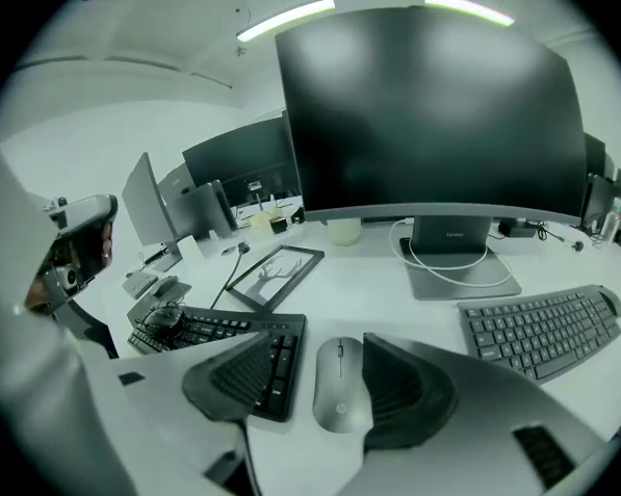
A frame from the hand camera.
| the spot at [362, 170] depth (from camera) | 182 mm |
| measured depth of the spot at [303, 359] | 177 mm |
| viewer distance to the spot at [330, 122] | 170 mm |
| more remote of the spot at [196, 314] and the spot at [343, 231] | The spot at [343, 231] |
| depth at the spot at [231, 317] | 235 mm |
| the spot at [358, 229] depth | 378 mm |
| the spot at [358, 229] / the spot at [196, 314] distance | 402 mm |
| distance the spot at [343, 231] to the spot at [303, 359] | 283 mm |
